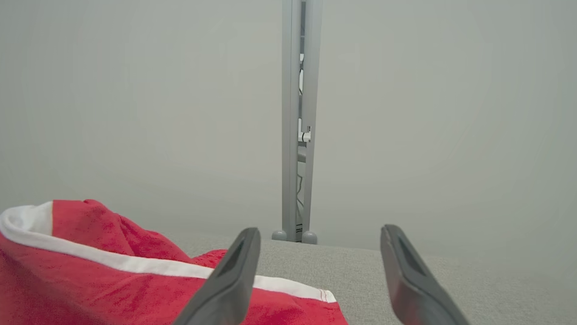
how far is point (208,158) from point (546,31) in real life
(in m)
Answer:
Estimated: 0.73 m.
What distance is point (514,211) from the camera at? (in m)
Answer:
Approximately 0.62 m.
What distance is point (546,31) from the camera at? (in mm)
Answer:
Somewhere near 521 mm.
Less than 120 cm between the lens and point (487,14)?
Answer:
yes
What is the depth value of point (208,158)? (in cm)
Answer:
Its depth is about 74 cm.
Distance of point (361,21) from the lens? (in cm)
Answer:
Close to 60 cm.
